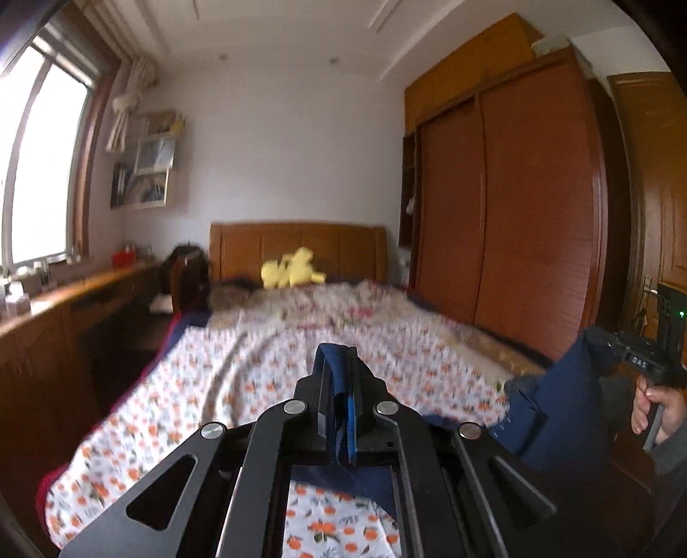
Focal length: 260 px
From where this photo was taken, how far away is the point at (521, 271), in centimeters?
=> Looks like 102.3 centimeters.
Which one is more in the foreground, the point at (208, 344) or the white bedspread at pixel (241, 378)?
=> Pretty sure it's the white bedspread at pixel (241, 378).
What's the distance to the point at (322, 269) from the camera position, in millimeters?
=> 2150 millimeters or so.
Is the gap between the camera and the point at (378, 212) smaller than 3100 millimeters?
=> Yep.
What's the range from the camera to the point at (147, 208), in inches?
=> The camera is 70.2 inches from the point at (147, 208).
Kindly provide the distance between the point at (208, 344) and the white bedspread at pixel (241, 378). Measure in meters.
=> Somewhere around 0.358 meters.
